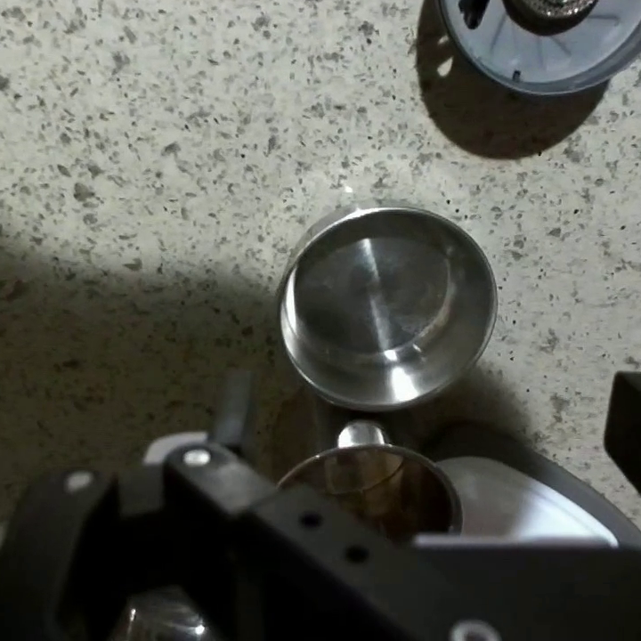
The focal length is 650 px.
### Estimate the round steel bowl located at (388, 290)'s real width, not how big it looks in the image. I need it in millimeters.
112 millimeters or so.

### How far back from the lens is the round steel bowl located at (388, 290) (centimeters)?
Around 35.9 centimeters.

